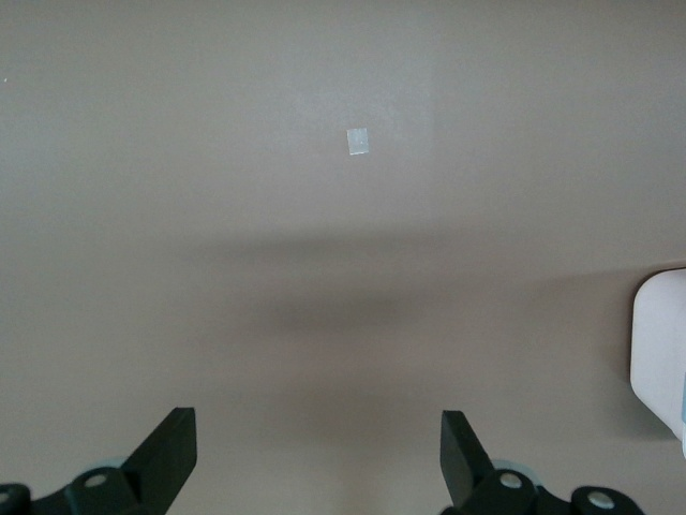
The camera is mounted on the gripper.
Input: Estimate the distance that separates pixel (388,430) and pixel (552,268). (Unit: cm) No need to be exact. Write numbers in words.
Output: Thirty-two centimetres.
Input: Tell me the distance between the camera and pixel (607,305). (Unit: cm) No need to be exact. Write numbers in words.
Output: Fifty-five centimetres.
Input: How much distance separates the camera from pixel (247,34)? (Unit: cm) No need to be exact. Write numbers in words.
Output: Forty-seven centimetres.
Input: Pixel (147,217) is how far from the camera? (Unit: cm) No need to be exact. Write numbers in words.
Output: Fifty-two centimetres.
Input: Please determine how far apart pixel (607,305) and pixel (110,424) are. (Unit: cm) No need to be exact. Write numbers in words.
Output: Seventy-one centimetres.
Input: What's the as-the-crow-flies distance from pixel (147,217) to pixel (247,34)? (Unit: cm) No need to be exact. Write numbers in words.
Output: Twenty-five centimetres.
Input: Between pixel (110,424) and pixel (423,100), which is at greater depth?
Output: Pixel (110,424).
